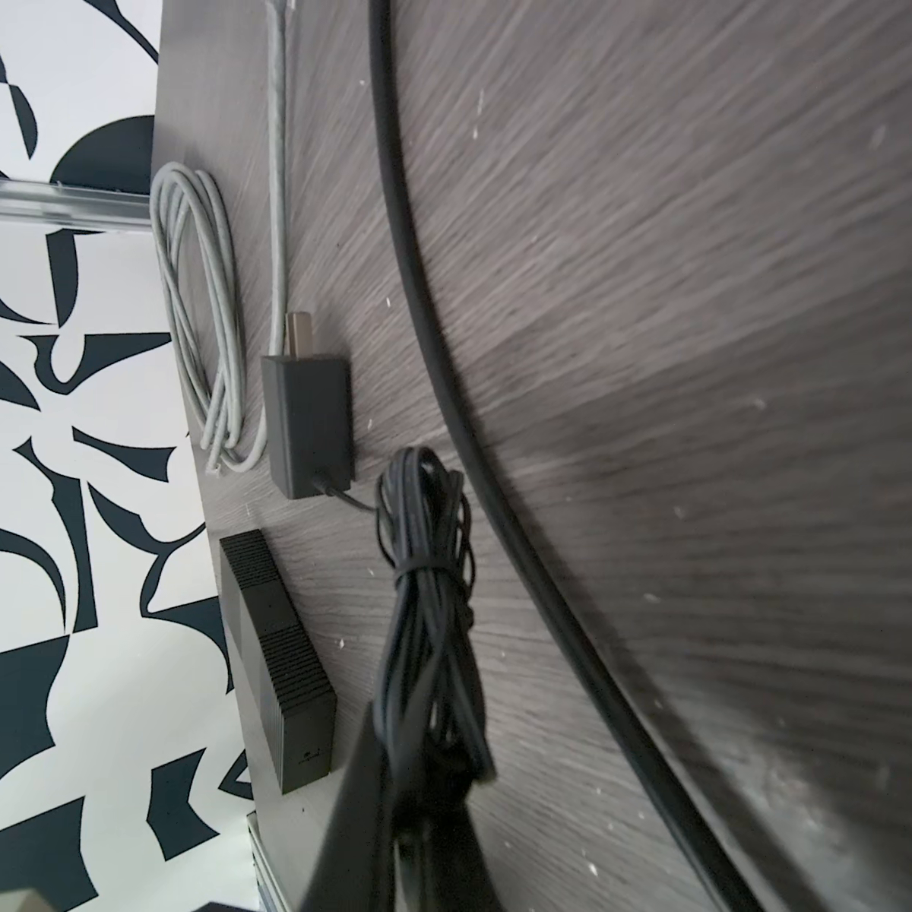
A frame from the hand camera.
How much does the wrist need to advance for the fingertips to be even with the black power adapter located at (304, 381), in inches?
Roughly 4.4 inches.
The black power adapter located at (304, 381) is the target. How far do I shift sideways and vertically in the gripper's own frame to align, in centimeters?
The gripper should go 4.2 centimeters to the left and 2.9 centimeters up.
